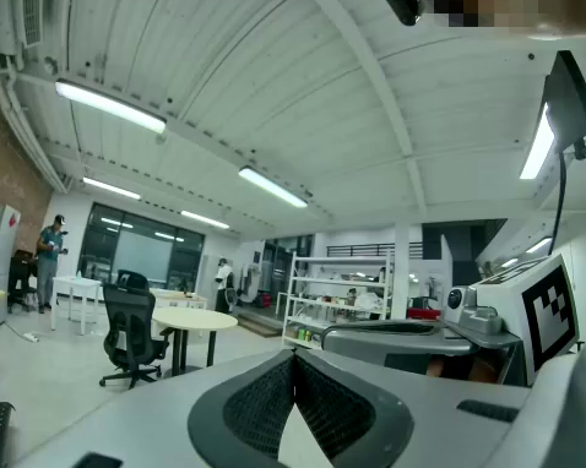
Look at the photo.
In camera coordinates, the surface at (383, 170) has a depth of 2.43 meters.
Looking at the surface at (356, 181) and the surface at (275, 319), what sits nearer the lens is the surface at (356, 181).
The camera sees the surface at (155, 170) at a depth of 2.98 meters.
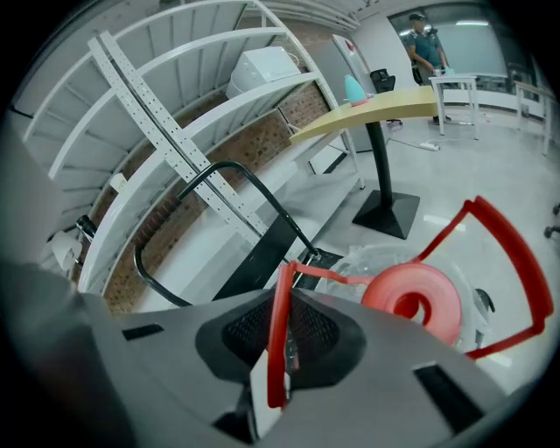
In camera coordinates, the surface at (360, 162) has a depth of 1.49 meters.
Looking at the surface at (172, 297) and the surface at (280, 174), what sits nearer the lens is the surface at (172, 297).
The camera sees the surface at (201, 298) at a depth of 1.11 meters.
